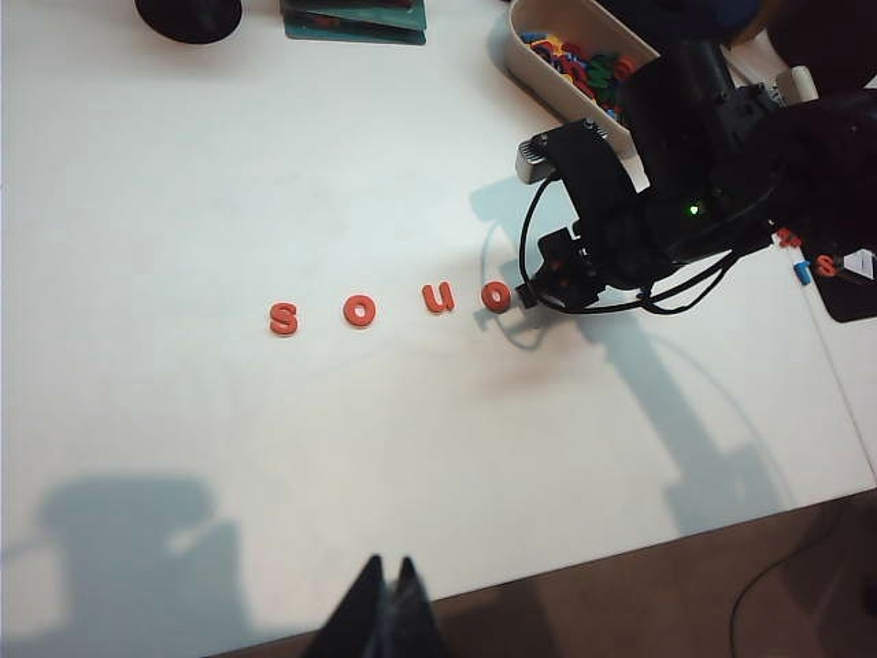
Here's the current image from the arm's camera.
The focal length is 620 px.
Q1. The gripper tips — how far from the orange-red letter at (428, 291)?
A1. 16.3 in

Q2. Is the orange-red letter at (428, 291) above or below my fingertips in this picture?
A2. above

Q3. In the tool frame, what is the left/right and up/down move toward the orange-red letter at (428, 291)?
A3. left: 0.5 in, down: 5.4 in

